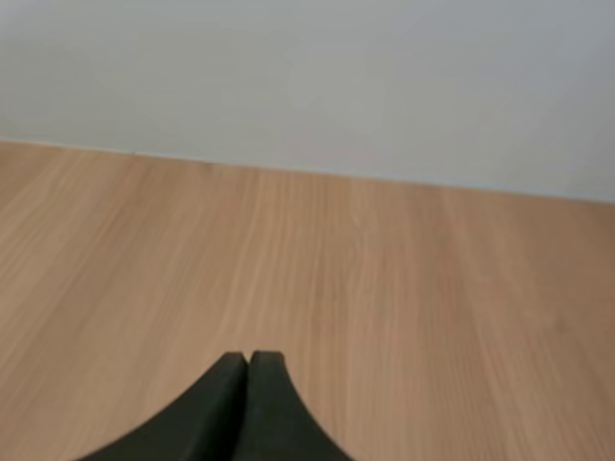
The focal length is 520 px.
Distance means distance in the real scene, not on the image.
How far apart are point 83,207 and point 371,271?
0.227 metres

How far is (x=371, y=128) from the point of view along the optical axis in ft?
1.468

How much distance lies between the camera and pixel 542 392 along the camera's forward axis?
11.63 inches

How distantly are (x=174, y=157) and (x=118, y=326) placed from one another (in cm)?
20.8

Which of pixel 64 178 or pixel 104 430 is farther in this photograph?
pixel 64 178

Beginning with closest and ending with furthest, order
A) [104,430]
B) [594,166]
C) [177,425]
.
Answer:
[177,425], [104,430], [594,166]

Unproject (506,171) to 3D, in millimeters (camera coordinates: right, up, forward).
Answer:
(178, 53, 462)

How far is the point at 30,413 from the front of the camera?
10.24 inches

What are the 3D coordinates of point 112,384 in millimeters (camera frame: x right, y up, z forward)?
(-105, -83, 278)

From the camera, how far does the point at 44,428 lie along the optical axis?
254mm

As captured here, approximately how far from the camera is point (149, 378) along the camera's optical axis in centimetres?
28.3

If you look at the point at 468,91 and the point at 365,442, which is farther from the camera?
the point at 468,91

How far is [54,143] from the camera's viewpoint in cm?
47.8

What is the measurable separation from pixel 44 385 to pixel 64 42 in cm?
28.6

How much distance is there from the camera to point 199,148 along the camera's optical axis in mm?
471

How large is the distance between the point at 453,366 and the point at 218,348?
13.9cm

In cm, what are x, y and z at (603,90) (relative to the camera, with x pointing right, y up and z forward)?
(23.9, 11.4, 41.4)

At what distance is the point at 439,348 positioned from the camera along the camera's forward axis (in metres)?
0.317

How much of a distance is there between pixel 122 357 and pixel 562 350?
26.7cm

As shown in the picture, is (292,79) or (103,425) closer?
(103,425)

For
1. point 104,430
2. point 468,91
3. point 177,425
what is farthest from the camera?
point 468,91

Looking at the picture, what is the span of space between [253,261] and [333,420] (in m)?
0.135

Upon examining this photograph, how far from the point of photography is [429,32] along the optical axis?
0.397 meters
